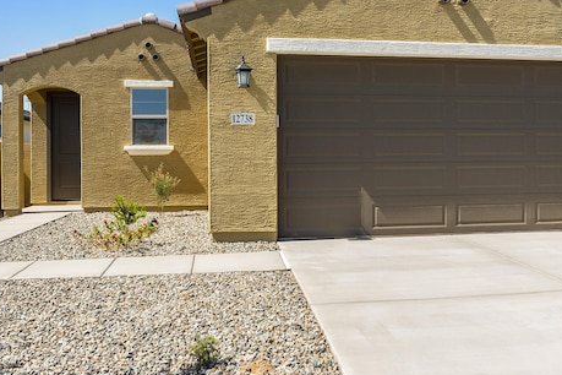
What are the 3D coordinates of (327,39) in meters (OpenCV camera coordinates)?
(0.71, -2.26, 7.46)

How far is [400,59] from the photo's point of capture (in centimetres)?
777

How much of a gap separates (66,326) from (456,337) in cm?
319

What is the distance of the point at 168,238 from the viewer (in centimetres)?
835

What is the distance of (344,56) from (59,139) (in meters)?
8.96

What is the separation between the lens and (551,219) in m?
8.13

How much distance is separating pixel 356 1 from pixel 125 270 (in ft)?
16.6

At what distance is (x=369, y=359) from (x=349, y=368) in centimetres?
20

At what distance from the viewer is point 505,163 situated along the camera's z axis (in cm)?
802

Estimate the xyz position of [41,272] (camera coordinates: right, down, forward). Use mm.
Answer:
(-2874, 1014, 6240)

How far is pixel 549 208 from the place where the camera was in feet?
26.7

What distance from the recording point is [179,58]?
38.7 feet

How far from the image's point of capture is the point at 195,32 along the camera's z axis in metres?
7.44

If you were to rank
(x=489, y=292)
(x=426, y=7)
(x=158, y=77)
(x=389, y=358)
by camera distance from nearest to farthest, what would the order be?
(x=389, y=358), (x=489, y=292), (x=426, y=7), (x=158, y=77)

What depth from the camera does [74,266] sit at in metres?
6.54

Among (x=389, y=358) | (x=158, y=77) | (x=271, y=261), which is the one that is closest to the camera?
(x=389, y=358)

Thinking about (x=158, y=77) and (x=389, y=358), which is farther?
(x=158, y=77)

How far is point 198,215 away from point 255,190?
400 cm

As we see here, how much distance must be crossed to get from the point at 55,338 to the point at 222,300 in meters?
1.44

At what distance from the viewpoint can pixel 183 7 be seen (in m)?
7.17

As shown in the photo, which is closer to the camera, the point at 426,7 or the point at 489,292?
the point at 489,292

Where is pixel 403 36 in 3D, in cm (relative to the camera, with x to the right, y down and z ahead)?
(193, -238, 759)
